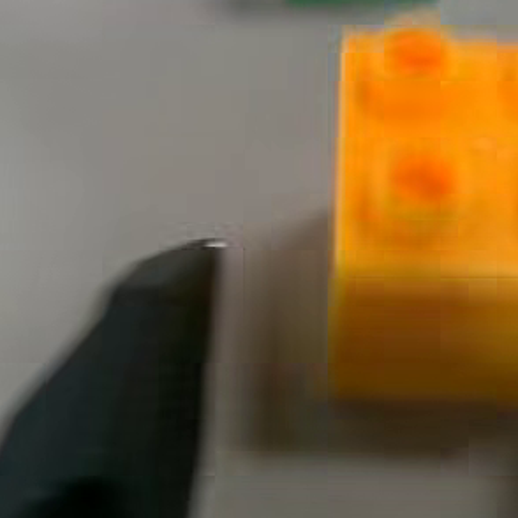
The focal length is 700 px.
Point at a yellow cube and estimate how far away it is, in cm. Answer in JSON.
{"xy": [487, 224], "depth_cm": 7.5}
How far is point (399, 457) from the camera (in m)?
0.09
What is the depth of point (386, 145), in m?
0.08
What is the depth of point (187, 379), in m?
0.08
